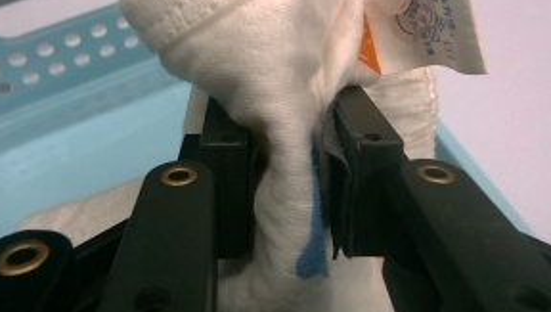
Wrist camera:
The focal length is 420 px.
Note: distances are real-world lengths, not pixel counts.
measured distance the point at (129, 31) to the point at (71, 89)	2.0 in.
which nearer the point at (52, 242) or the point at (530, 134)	The point at (52, 242).
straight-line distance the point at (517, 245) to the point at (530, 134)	9.5 in.
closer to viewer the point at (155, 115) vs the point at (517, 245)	The point at (517, 245).
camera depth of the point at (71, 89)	9.5 in.
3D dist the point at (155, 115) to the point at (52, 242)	7.4 in.
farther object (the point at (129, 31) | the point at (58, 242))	The point at (129, 31).
